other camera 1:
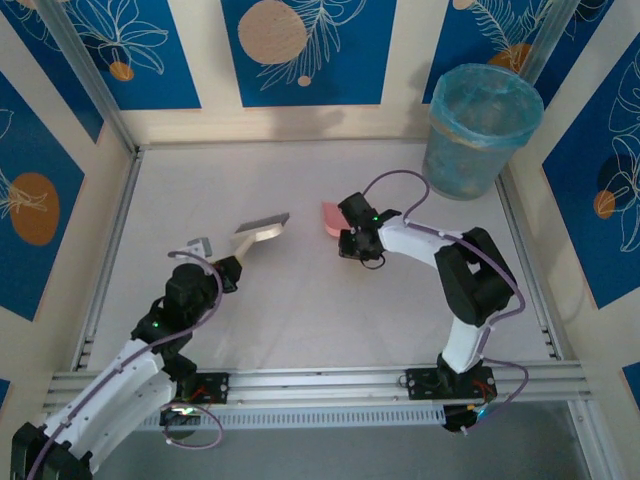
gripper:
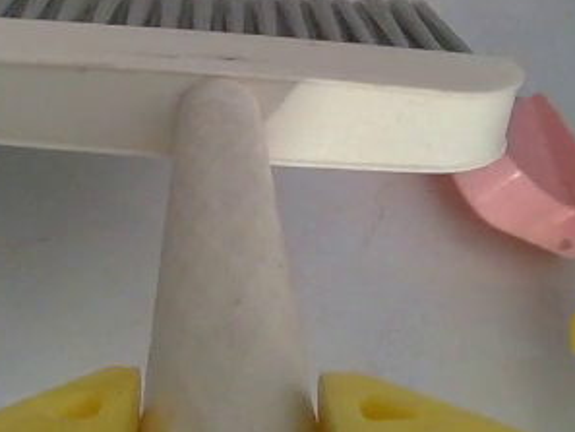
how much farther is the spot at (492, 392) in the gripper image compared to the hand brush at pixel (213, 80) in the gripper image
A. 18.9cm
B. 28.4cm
A
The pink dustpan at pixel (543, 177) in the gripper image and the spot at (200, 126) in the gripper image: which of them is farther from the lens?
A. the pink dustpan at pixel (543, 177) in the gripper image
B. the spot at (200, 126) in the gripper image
A
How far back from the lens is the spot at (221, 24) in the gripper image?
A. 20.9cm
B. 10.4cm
A
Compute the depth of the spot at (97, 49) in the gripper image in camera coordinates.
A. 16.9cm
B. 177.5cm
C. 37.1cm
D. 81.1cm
A
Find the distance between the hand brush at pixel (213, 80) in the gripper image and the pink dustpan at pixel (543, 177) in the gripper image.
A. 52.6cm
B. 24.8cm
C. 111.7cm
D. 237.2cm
B
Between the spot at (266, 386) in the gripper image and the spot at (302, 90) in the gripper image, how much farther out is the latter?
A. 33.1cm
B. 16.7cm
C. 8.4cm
C
